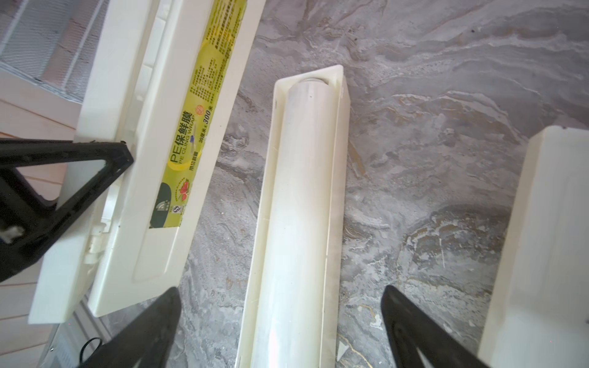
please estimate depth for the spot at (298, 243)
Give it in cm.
approx. 19.3 cm

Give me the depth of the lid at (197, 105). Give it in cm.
approx. 16.2 cm

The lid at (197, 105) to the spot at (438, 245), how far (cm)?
approx. 25.8 cm

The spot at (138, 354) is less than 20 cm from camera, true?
yes

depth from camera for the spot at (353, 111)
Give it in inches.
approx. 11.2 in

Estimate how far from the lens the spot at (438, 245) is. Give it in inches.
approx. 8.2 in

